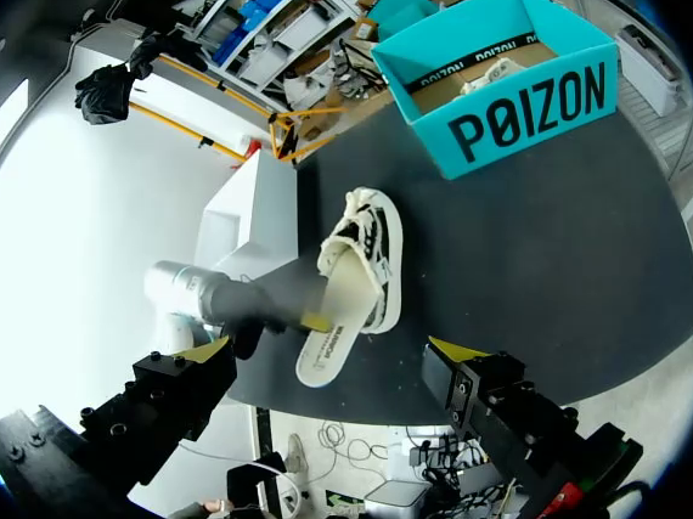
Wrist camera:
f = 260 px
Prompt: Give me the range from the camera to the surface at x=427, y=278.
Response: approximately 39.6 centimeters

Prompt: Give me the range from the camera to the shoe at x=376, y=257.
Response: approximately 38.2 centimeters

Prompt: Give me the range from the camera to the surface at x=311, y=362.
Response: approximately 32.2 centimeters

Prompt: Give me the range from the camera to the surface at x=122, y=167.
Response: approximately 121.6 centimeters

